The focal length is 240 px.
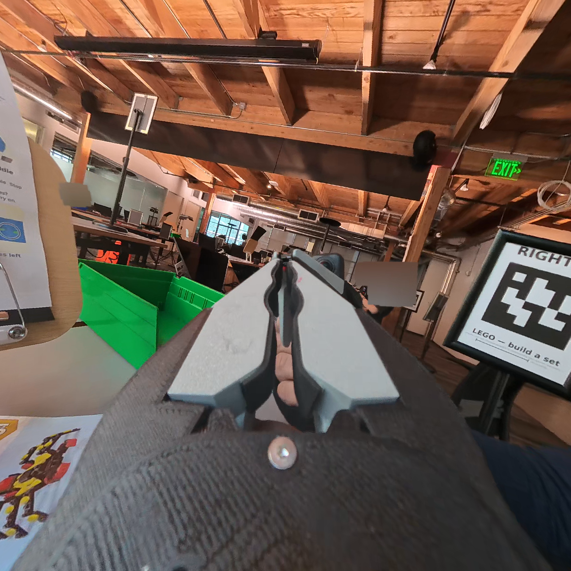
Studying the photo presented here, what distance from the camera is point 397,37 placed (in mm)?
2434

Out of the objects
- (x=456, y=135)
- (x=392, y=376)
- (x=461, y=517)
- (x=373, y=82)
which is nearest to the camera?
(x=461, y=517)

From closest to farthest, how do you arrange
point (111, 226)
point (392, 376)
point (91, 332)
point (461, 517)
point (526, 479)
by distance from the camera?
point (461, 517), point (392, 376), point (526, 479), point (91, 332), point (111, 226)

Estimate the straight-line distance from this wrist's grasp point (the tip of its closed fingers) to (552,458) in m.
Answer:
0.383

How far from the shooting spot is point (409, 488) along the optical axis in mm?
45

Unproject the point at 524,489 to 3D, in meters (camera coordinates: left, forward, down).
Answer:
(-0.249, 0.250, 0.212)

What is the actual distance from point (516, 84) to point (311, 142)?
2511mm

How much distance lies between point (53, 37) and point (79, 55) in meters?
0.507

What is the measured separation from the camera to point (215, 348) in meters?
0.078

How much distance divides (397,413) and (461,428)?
0.014 metres

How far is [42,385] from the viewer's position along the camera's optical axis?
10.30 inches

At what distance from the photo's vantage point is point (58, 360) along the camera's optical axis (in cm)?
30.9

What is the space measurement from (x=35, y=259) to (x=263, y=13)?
3.770m

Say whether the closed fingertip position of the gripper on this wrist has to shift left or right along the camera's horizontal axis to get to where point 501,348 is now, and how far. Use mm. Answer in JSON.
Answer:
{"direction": "right", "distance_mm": 507}

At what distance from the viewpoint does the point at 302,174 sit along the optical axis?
4203mm

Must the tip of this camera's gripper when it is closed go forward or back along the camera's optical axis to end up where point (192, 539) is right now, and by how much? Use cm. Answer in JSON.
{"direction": "back", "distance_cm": 11.3}

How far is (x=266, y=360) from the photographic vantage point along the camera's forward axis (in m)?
0.074

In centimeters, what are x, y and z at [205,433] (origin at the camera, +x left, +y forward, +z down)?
(1.8, 5.4, 3.3)

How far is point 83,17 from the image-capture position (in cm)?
314.5

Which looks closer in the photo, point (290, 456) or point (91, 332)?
point (290, 456)

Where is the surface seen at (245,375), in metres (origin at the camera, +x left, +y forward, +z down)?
(0.012, 0.069, 0.026)

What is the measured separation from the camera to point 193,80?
154.64 inches

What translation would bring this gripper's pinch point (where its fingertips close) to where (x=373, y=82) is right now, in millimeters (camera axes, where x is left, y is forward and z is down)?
(-1055, 2723, -2425)

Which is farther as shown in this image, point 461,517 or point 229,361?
point 229,361

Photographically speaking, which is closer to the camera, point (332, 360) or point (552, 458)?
point (332, 360)

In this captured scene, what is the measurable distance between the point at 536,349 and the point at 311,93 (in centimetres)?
417.2

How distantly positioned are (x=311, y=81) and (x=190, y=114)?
244.0 cm
